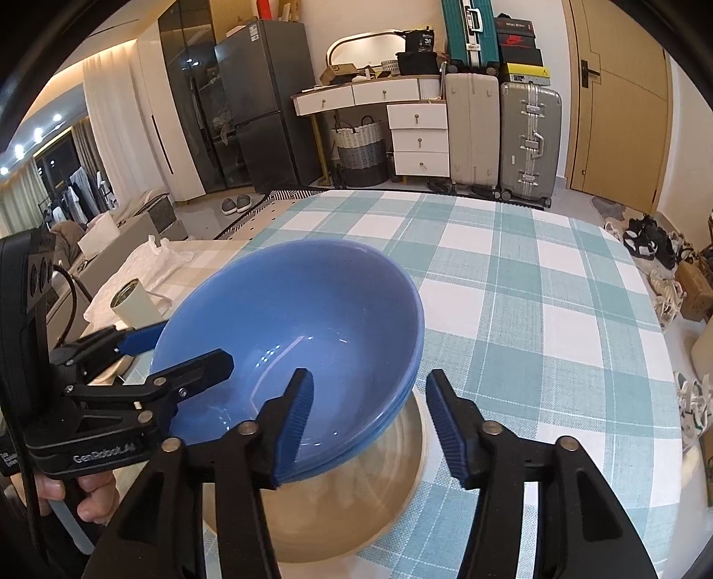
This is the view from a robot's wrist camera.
Operator: The point at <379, 212> — depth? Answer in centimetres.
Robot: 51 centimeters
Operator: Identify the one closer to the camera: the point at <570, 151> or the point at <515, 271>.
Robot: the point at <515, 271>
Operator: Need depth of the point at <578, 152> from the camera. Answer in centimetres.
Robot: 140 centimeters
Operator: Tell me the distance from the viewpoint to the point at <458, 497>. Answer in centimetres.
Robot: 17 centimeters
